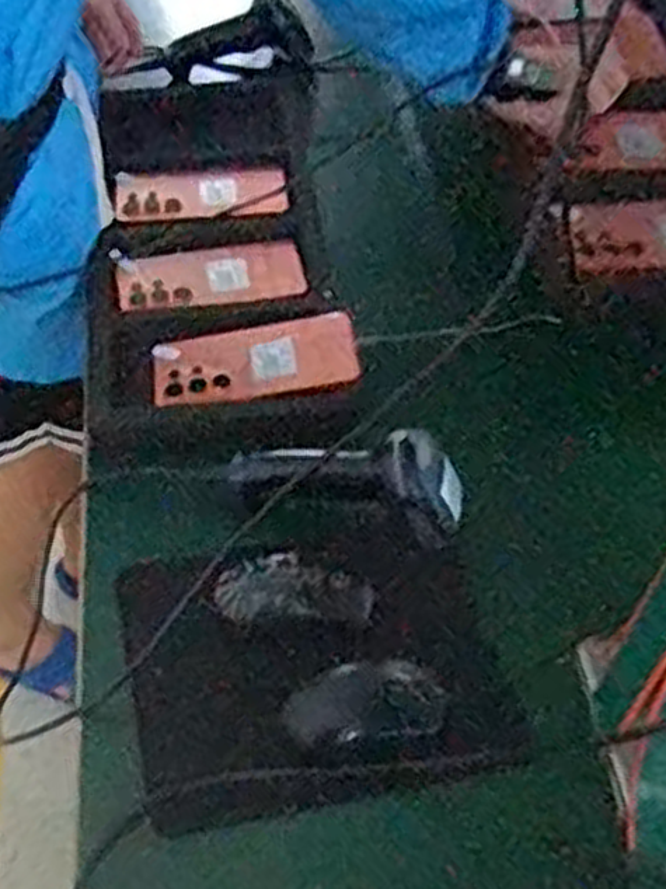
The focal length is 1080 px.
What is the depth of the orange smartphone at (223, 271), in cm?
97.2
